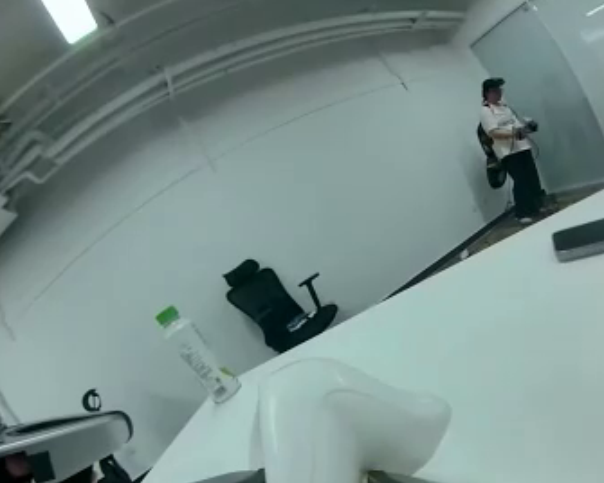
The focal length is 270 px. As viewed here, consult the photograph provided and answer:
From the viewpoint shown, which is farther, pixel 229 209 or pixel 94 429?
pixel 229 209

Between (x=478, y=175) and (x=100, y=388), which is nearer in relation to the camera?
(x=100, y=388)

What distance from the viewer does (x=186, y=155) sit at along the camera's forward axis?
253.5cm

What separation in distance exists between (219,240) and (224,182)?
536 millimetres

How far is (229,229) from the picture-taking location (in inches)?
97.80

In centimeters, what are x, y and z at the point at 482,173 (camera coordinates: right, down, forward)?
(229.1, -101.9, 327.2)

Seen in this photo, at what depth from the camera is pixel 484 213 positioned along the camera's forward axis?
126.04 inches

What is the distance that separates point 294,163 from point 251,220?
2.325ft

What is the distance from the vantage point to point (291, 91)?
2889 mm

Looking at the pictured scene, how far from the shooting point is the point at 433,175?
308.2cm

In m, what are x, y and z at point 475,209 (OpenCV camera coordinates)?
(2.143, -0.514, 3.173)

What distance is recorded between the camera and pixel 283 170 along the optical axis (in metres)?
2.699

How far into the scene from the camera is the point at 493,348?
0.186 metres

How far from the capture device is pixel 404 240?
286.8cm

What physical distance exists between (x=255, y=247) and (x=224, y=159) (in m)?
0.880

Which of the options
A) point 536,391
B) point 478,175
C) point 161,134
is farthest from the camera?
point 478,175

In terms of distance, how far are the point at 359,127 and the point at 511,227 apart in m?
2.073

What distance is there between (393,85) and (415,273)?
225.7cm

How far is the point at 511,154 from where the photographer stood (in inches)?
105.37

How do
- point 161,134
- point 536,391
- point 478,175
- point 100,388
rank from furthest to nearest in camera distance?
point 478,175, point 161,134, point 100,388, point 536,391

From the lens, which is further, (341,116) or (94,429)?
(341,116)

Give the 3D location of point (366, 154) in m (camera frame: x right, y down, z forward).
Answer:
(0.662, -0.943, 2.930)

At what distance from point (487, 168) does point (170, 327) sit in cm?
374.8
